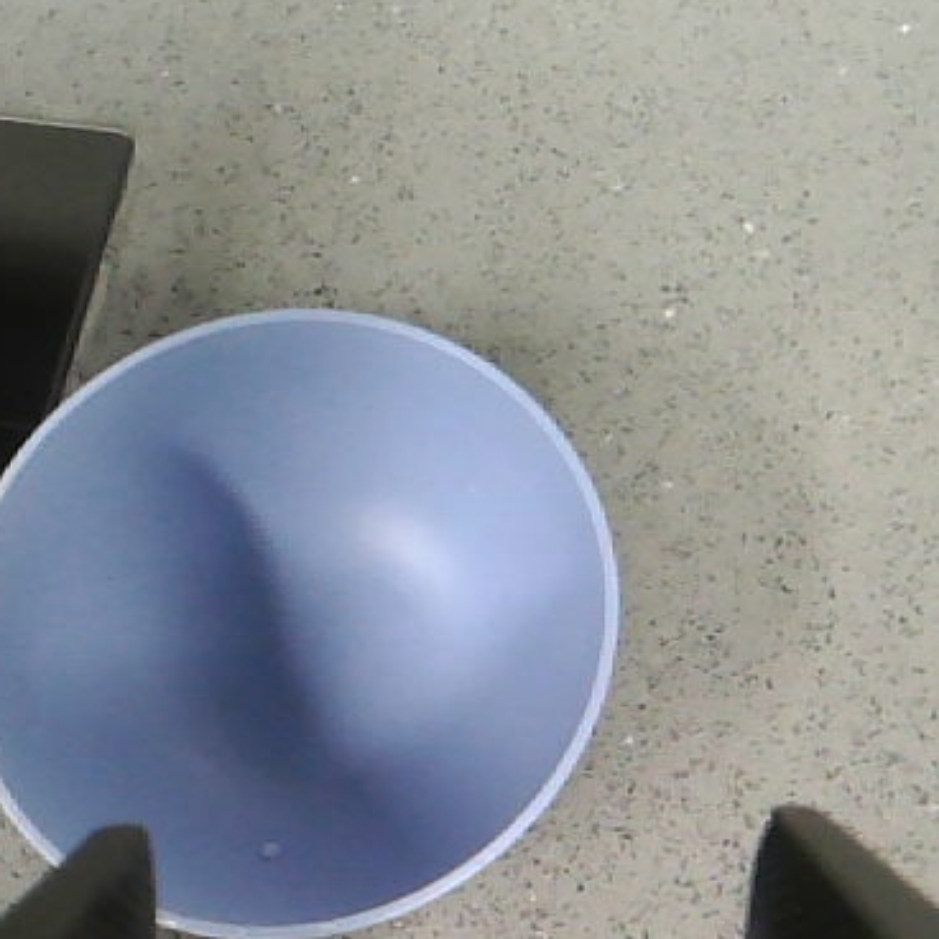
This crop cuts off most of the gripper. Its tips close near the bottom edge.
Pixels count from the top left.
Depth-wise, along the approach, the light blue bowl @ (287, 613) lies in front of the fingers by 8.8 in.
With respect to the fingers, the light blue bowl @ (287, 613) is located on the left.
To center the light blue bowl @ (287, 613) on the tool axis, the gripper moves 1.8 in to the left and 2.5 in down.
